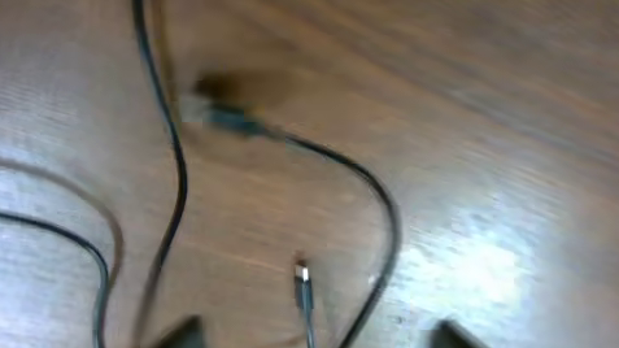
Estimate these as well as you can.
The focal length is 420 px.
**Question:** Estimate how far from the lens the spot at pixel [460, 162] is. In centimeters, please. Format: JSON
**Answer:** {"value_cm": 18.0}

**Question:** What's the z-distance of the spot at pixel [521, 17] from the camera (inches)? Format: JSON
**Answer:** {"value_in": 6.0}

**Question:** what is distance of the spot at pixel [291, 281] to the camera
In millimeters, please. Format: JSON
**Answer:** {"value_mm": 212}

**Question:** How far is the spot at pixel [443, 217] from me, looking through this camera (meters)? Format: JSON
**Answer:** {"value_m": 0.194}

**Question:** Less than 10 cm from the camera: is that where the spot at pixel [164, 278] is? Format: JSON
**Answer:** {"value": false}

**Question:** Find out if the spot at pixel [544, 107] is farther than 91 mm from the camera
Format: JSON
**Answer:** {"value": true}

